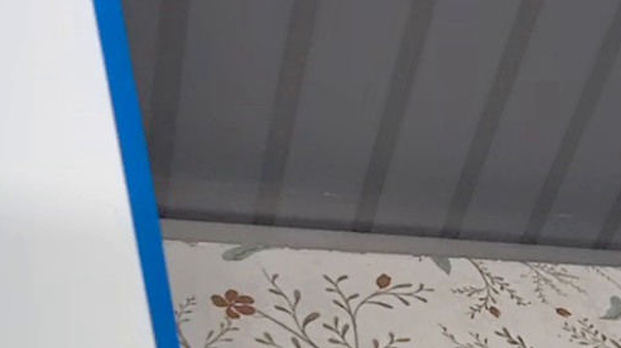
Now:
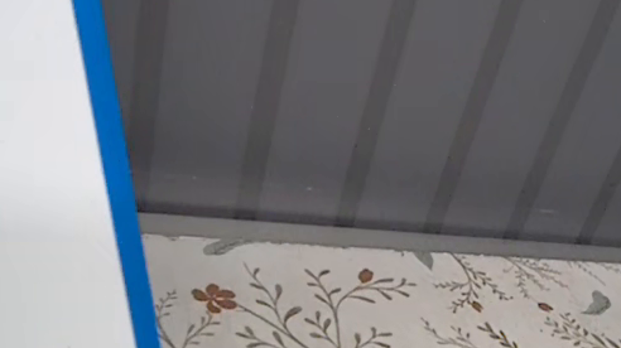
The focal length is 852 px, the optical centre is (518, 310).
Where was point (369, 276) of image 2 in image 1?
[387, 282]
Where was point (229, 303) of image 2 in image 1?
[247, 308]
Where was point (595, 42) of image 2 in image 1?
[613, 46]
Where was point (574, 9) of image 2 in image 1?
[593, 13]
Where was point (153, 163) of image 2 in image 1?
[173, 169]
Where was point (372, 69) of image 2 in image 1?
[390, 75]
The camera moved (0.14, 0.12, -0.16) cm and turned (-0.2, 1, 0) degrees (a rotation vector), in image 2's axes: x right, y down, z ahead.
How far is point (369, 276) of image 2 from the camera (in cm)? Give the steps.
Same point in image 1: (387, 282)
Lens distortion: small
Corrected for the turn = (387, 282) rotated by (0.2, -1, 0) degrees = (372, 279)
Parallax in x = 372 − 369 = 3 px, too small to triangulate
Depth by eye ≈ 44.5 cm
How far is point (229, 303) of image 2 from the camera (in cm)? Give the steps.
Same point in image 1: (247, 308)
Lens distortion: small
Corrected for the turn = (247, 308) rotated by (0.2, -1, 0) degrees = (231, 305)
Parallax in x = 231 − 229 = 2 px, too small to triangulate
Depth by eye ≈ 39.7 cm
